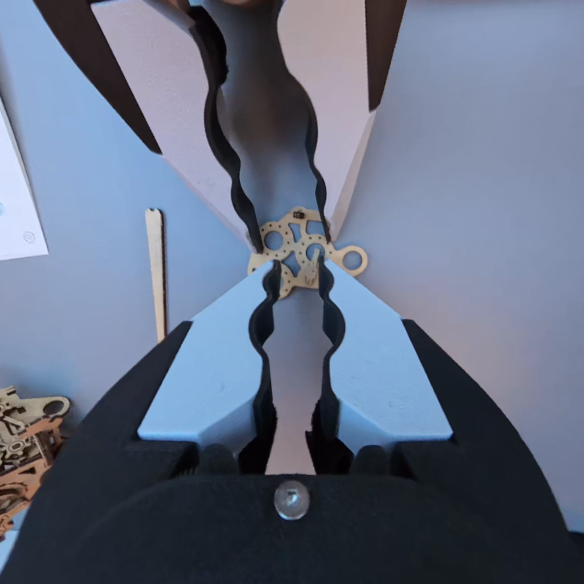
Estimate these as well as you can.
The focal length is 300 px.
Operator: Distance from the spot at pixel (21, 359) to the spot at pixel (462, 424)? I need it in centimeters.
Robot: ~25.2 cm
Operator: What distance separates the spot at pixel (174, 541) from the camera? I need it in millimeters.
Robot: ~47 mm
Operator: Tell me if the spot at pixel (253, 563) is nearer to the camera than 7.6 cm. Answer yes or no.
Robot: yes
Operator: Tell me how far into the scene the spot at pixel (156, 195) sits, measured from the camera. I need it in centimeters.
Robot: ~16.9 cm
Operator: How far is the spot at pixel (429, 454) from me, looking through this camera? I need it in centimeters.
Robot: ~5.9 cm
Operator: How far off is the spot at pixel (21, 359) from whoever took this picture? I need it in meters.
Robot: ~0.202 m
